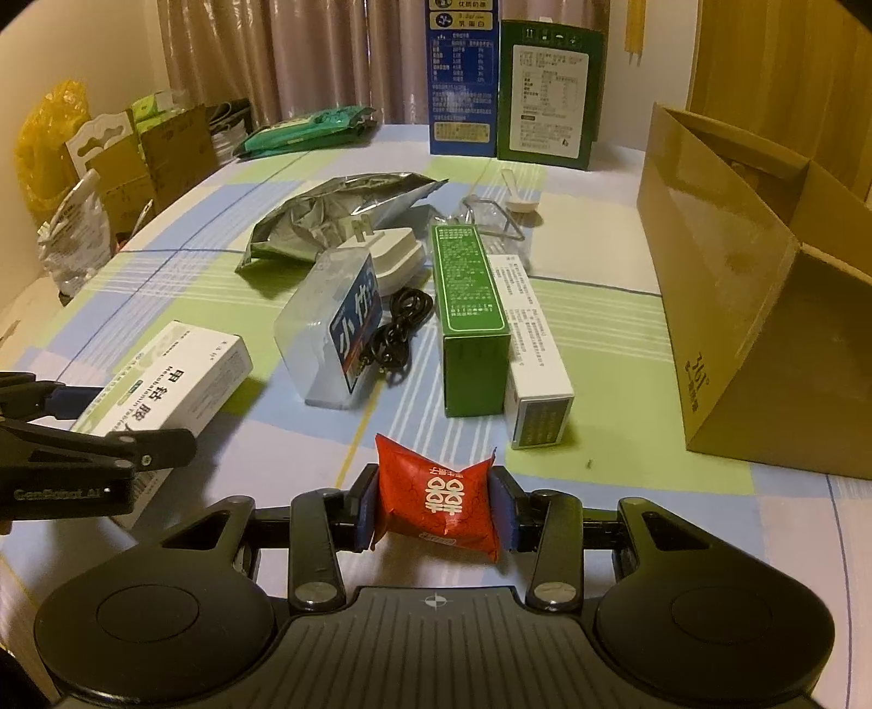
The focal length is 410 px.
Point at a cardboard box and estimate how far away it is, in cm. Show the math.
Position in the image: (473, 323)
Edges: (440, 322), (505, 316)
Size in pixels = sqrt((505 - 440)^2 + (322 - 316)^2) = 65 px
Actual size ≈ 3.0 cm
Depth = focal length * actual size / size in pixels = 410 * 3.0 / 65 = 18.9 cm
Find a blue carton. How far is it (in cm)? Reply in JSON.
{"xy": [461, 28], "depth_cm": 35.9}
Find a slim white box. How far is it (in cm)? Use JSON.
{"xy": [177, 382], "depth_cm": 18.0}
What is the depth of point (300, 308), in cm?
19.3
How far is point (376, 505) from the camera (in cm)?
11.9
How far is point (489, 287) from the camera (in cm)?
20.0
